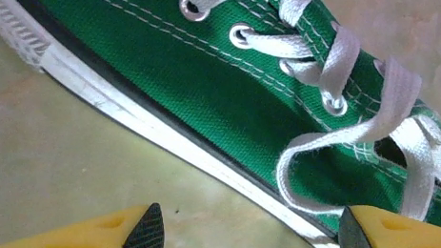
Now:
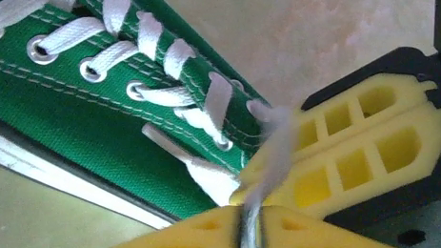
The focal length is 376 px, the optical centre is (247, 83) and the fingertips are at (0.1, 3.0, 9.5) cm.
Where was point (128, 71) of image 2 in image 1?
[237, 11]
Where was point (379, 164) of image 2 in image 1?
out of view
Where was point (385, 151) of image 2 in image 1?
out of view
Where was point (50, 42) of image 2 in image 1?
out of view
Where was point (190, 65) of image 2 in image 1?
[313, 10]
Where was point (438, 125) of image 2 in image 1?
out of view
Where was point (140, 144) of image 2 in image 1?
[237, 97]
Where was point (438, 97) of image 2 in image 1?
out of view
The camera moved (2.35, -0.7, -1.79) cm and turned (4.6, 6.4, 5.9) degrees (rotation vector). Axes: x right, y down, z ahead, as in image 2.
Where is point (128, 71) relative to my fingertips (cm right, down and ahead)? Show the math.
Same point in image 1: (237, 11)
Lens distortion: small
Corrected for the turn = (237, 11) rotated by (-4.6, -6.4, -5.9) degrees = (189, 45)
Parallax in x = 189 - 128 = 61 px
Pixels from centre = 189 - 247 = -58 px
Depth = (focal length * move right - pixels from centre * move ahead) / parallax = (376 * 2.35 - (-58) * (-1.79)) / 61 = (883.6 - 103.82) / 61 = 779.78 / 61 = 12.8 cm
Right of the camera = (x - centre x) * depth / focal length = (128 - 247) * 12.8 / 376 = -4.1 cm
Down from the camera = (y - centre y) * depth / focal length = (71 - 83) * 12.8 / 376 = -0.4 cm
Offset = (right, down, depth) - fingertips = (-4.1, -0.4, 12.8) - (0.1, 3.0, 9.5) = (-4.2, -3.4, 3.3) cm
If I closed now, would that point be between the fingertips? no
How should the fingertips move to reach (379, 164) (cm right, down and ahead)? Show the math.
Same point in image 1: out of view, so can't triangulate
Depth by eye: about 8.8 cm
Right of the camera = (x - centre x) * depth / focal length = (379 - 247) * 8.8 / 376 = 3.1 cm
Down from the camera = (y - centre y) * depth / focal length = (164 - 83) * 8.8 / 376 = 1.9 cm
Offset = (right, down, depth) - fingertips = (3.1, 1.9, 8.8) - (0.1, 3.0, 9.5) = (3.0, -1.1, -0.7) cm
If I closed now, would that point be between the fingertips? maybe
